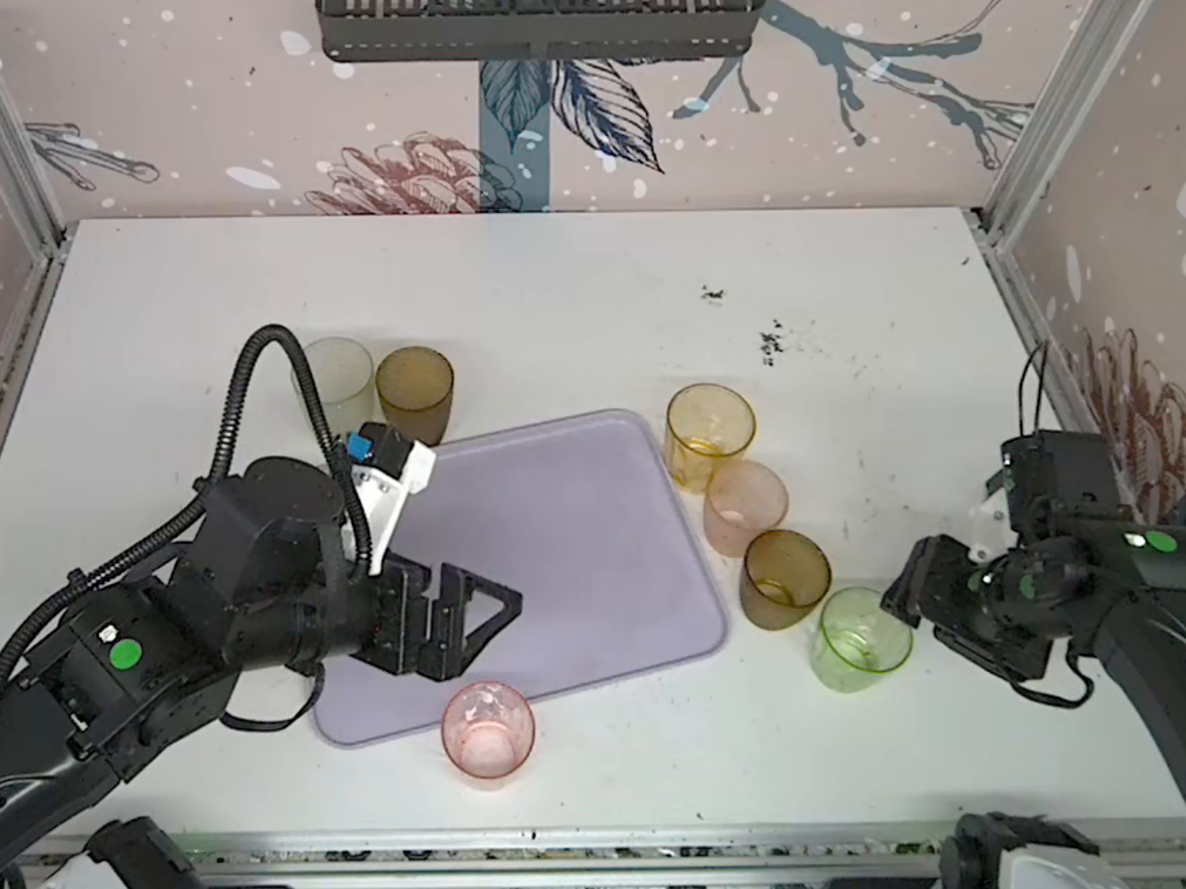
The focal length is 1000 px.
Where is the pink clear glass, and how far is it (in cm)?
(488, 734), 83.8 cm
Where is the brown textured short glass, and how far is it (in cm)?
(785, 573), 89.4 cm
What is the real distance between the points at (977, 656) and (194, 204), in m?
0.976
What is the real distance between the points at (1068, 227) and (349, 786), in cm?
103.1
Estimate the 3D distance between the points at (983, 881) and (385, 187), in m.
0.898
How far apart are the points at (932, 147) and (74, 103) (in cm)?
100.2
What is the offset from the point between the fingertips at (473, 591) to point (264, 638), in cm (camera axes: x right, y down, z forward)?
-11.7, -1.3, -13.9
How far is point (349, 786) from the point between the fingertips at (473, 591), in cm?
26.3
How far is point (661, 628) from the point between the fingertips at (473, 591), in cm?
27.6
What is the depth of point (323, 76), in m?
1.119
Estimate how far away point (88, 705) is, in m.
0.494
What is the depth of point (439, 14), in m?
1.058
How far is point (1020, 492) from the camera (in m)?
0.664
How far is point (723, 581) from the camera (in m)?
0.930
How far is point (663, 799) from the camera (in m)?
0.807
